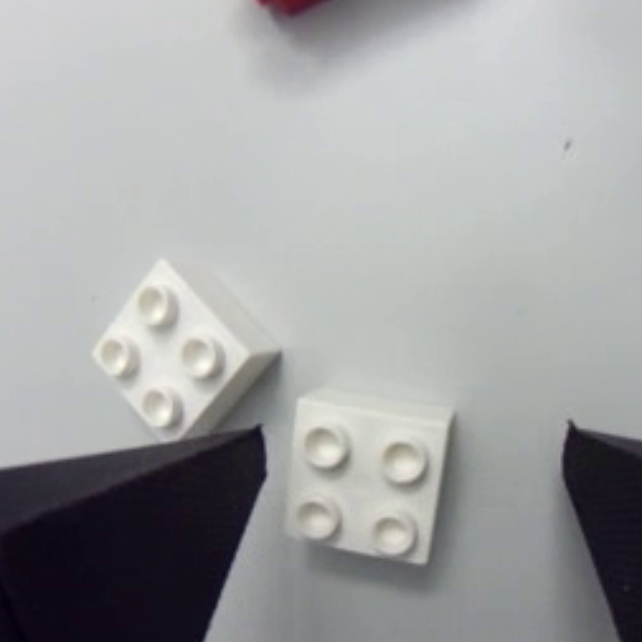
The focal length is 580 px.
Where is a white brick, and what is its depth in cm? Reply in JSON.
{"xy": [374, 480], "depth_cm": 11.0}
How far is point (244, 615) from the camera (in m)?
0.13
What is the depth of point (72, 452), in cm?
14.4
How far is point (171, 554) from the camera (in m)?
0.07
